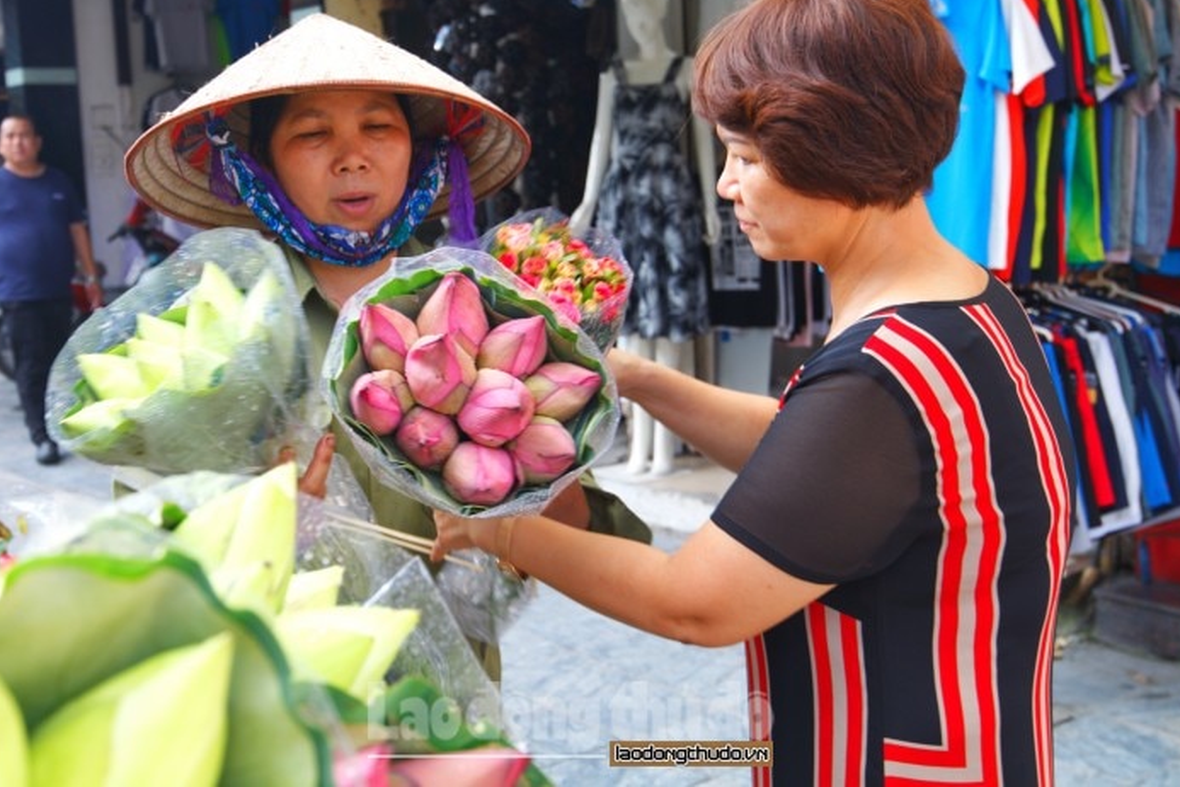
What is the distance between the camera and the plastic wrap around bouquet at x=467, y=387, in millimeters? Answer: 1759 millimeters
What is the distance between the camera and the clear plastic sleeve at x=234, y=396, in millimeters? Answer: 1650 millimeters
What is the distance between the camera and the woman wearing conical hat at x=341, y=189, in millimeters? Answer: 2147 millimeters
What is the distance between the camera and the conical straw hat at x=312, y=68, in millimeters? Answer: 2093 millimeters
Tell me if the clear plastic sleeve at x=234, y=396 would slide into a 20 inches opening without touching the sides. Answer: yes
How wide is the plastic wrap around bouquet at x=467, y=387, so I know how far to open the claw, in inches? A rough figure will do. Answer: 11 inches
